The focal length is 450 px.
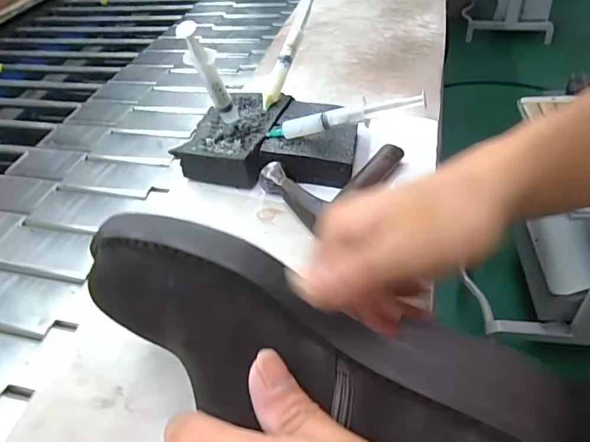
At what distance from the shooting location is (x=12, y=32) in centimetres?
102.9

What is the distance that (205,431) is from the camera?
0.179 meters

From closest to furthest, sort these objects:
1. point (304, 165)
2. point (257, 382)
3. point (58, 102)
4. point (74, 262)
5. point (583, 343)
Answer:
1. point (257, 382)
2. point (304, 165)
3. point (74, 262)
4. point (58, 102)
5. point (583, 343)

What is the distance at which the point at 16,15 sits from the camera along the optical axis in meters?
1.095

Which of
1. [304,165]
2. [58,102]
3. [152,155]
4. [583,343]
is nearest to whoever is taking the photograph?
[304,165]

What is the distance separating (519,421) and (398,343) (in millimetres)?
59

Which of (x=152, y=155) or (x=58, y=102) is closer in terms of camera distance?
(x=152, y=155)

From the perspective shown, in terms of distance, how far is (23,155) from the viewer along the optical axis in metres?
0.627

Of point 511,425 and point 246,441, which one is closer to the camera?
point 246,441

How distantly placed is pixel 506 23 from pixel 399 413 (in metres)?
2.476

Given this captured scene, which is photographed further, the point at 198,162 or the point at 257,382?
the point at 198,162

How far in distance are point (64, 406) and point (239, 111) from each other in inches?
12.70

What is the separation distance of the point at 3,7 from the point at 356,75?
3.290 ft

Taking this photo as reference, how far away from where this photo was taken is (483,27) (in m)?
2.246

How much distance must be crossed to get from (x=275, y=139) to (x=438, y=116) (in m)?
0.193

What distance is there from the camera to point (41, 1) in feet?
3.710

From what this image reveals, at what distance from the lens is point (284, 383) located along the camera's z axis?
7.45 inches

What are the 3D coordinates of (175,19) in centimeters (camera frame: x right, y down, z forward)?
(-26.6, -44.7, 100.1)

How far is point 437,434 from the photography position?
7.51 inches

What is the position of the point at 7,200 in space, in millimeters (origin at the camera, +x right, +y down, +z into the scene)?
(-353, -25, 553)

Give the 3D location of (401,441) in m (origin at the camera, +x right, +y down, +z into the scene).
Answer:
(0.045, 0.093, 0.190)

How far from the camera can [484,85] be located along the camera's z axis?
199.8 centimetres

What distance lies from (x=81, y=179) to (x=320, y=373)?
476 mm
